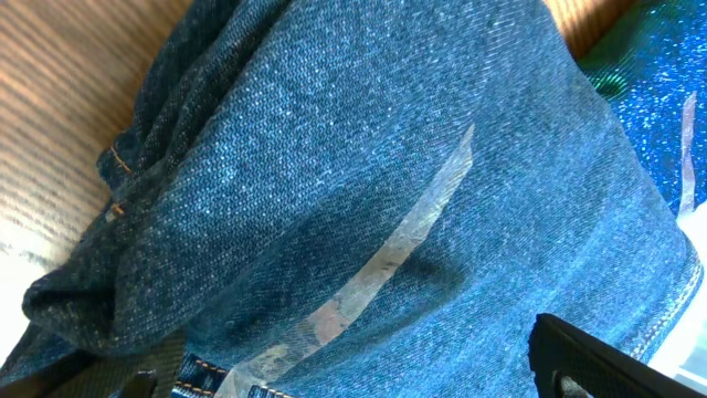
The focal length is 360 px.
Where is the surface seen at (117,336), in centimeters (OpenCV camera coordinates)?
(-4.7, 2.7, 7.0)

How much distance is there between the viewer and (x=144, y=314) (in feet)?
0.241

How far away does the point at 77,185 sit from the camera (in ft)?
0.367

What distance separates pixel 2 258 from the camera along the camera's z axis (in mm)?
108

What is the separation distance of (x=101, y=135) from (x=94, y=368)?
0.075 m

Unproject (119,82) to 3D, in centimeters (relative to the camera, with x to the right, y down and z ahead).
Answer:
(-7.2, -3.6, 10.9)

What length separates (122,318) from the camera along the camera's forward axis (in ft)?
0.233

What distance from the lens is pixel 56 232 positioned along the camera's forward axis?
113 mm

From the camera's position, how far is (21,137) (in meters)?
0.103

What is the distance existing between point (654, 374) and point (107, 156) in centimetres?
14.2

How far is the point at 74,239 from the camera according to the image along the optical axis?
0.116 metres

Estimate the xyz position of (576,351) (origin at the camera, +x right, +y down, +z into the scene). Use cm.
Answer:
(4.7, 3.2, 7.5)

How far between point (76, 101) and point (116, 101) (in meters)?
0.010

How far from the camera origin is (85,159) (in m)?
0.111

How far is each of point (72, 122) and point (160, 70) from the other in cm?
3.2

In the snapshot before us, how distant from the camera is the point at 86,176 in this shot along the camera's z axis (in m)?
0.112
